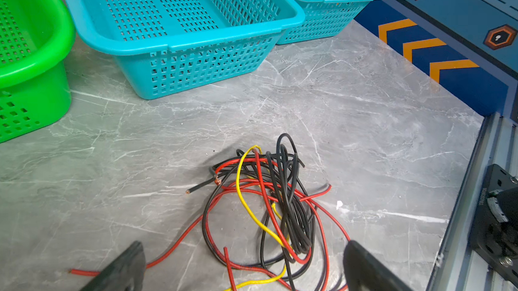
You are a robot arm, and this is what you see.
the teal basket located at (190, 19) left or right of hand:
left
lateral move to align with the green basket located at (17, 36) (centimeters):
left: 30.6
gripper-frame up/down to the teal basket located at (190, 19) (centimeters):
up: 9.7
forward reach from the gripper tips to the green basket located at (17, 36) (centimeters):
23.9
Camera frame vertical offset sign from the tool axis for the green basket located at (17, 36):
up
forward gap from fingertips along the approach axis to the teal basket located at (190, 19) (centimeters):
37.2
